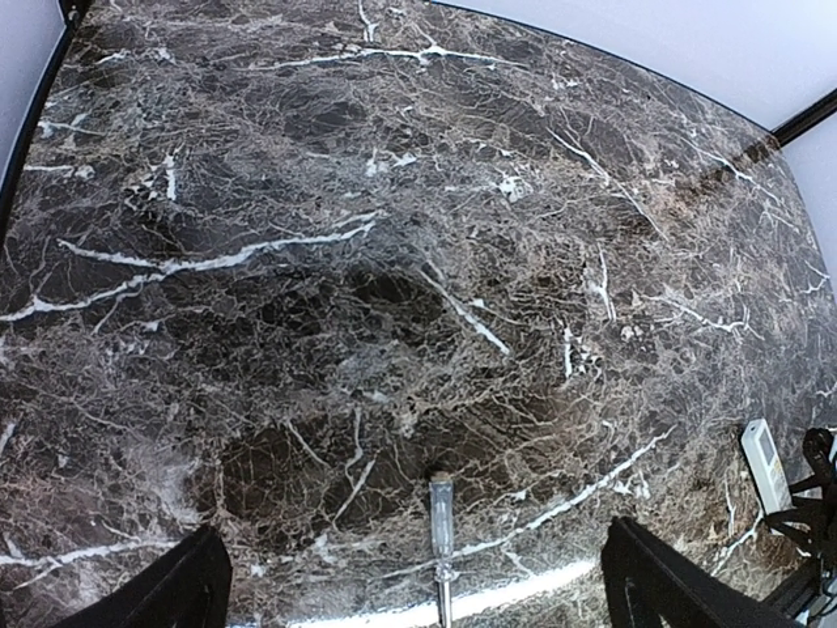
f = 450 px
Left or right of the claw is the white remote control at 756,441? Right.
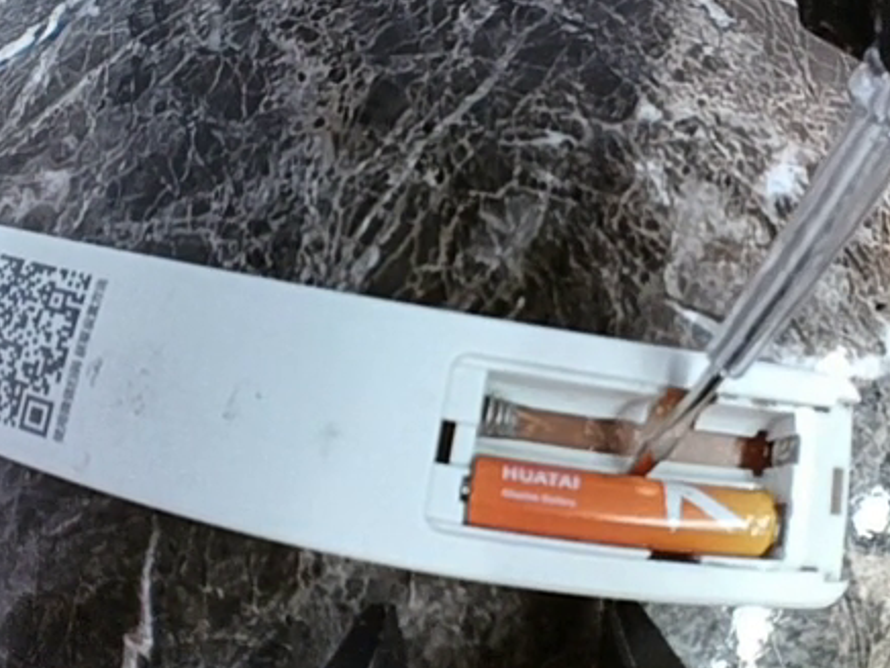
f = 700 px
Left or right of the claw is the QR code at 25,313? Left.
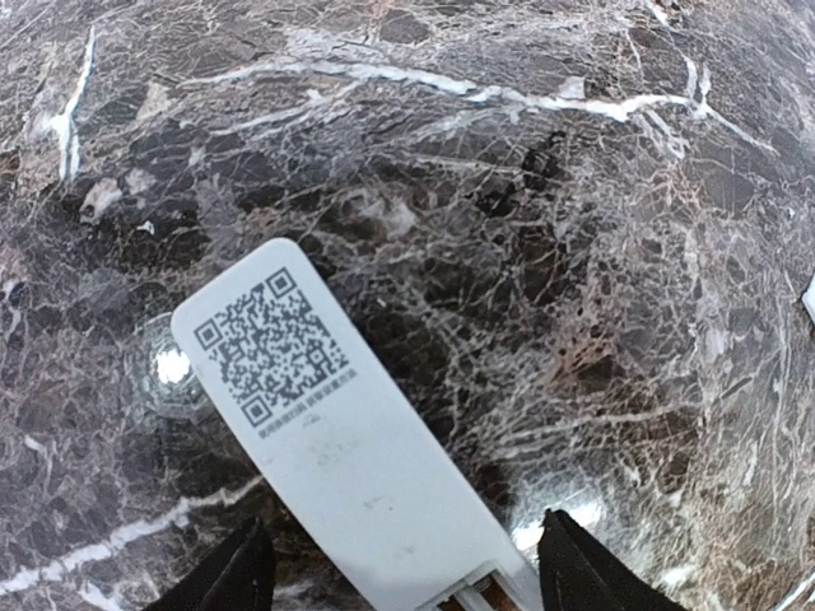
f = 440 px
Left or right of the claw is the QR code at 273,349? Left.
